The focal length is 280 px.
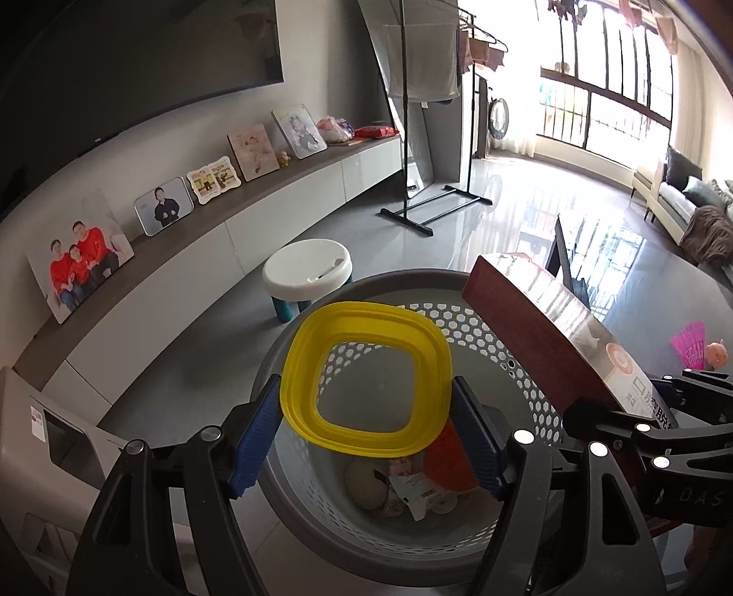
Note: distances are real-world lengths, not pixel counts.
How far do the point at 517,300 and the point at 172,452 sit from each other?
16.6cm

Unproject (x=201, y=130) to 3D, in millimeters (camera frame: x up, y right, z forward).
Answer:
(603, -564, 695)

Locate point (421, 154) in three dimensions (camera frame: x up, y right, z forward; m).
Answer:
(1.004, 0.363, 1.637)

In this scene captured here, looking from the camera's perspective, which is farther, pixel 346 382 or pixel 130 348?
pixel 130 348

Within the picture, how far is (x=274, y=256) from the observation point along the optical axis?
795mm

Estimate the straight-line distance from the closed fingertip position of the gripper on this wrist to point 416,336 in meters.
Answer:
0.032

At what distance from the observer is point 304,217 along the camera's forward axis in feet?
2.968

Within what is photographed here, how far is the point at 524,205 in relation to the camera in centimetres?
151.3

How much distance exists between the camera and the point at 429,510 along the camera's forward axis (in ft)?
0.982

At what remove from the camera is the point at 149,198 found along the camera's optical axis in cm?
57.2

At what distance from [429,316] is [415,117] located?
1.695 meters

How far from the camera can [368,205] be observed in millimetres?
1492

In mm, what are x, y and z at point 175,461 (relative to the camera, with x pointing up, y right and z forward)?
(-48, -59, 62)

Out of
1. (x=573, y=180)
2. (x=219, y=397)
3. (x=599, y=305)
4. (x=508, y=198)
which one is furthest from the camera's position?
(x=573, y=180)

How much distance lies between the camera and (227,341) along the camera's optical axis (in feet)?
2.736

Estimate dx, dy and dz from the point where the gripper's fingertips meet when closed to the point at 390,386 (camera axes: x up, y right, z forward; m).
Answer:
(-0.064, 0.030, 0.210)

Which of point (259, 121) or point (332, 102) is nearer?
point (259, 121)

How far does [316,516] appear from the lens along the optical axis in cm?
13.6

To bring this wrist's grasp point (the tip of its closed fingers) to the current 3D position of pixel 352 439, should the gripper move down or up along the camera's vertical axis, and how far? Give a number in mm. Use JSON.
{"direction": "down", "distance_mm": 21}

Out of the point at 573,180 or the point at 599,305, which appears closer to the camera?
the point at 599,305

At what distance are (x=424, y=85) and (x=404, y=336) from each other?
47.37 inches

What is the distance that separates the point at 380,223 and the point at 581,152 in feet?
9.221

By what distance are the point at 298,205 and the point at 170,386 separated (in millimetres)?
720

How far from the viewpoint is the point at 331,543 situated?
0.110 metres

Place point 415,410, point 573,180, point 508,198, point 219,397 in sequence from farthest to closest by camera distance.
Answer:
point 573,180 → point 508,198 → point 219,397 → point 415,410

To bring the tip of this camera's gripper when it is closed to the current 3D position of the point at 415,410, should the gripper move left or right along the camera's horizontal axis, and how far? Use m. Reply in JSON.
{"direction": "right", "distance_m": 0.022}

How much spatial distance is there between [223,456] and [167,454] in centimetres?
2.3
